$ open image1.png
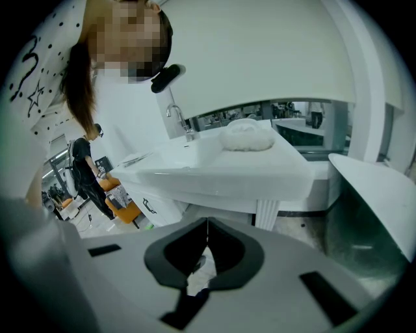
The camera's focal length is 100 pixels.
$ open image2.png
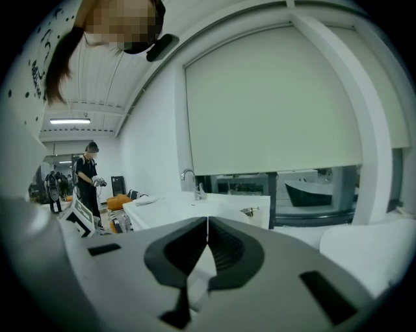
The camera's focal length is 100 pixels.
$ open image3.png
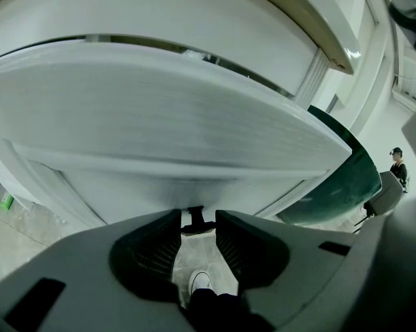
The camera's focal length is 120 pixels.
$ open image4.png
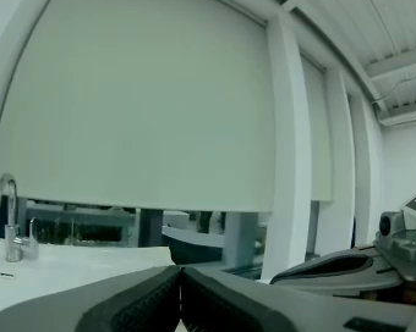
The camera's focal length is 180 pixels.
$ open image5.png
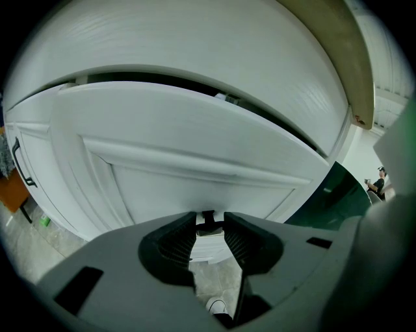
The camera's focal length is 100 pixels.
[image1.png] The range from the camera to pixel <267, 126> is 44.1cm.
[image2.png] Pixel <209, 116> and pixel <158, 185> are 104.2cm apart.
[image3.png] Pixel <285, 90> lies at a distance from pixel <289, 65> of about 3.6cm.
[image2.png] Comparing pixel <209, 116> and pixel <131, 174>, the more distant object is pixel <131, 174>.
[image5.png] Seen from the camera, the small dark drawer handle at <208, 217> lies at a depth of 10.0cm.
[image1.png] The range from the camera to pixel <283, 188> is 11.4cm.
